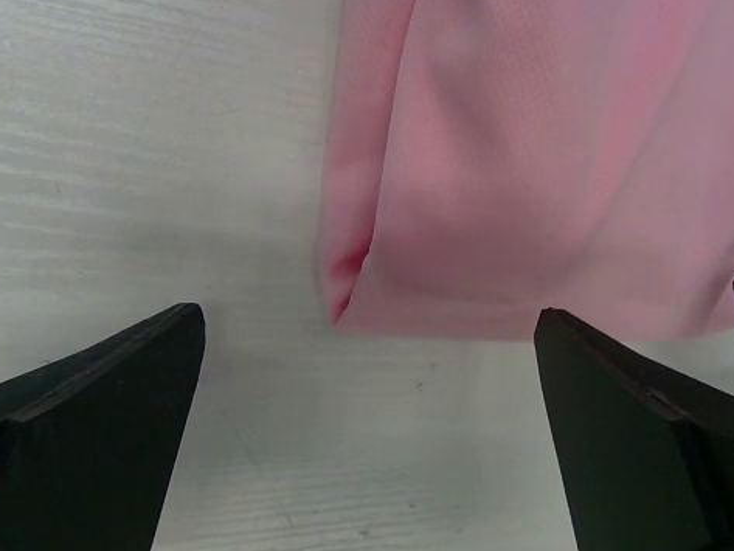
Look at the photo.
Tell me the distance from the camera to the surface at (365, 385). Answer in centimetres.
About 18.9 cm from the camera.

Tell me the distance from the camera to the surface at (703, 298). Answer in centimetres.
About 20.3 cm from the camera.

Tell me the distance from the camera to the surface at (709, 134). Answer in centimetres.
About 19.0 cm from the camera.

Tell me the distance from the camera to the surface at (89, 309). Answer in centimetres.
About 15.8 cm from the camera.

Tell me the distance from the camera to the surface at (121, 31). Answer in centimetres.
About 14.4 cm from the camera.

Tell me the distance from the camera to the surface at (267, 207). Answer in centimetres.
About 16.6 cm from the camera.

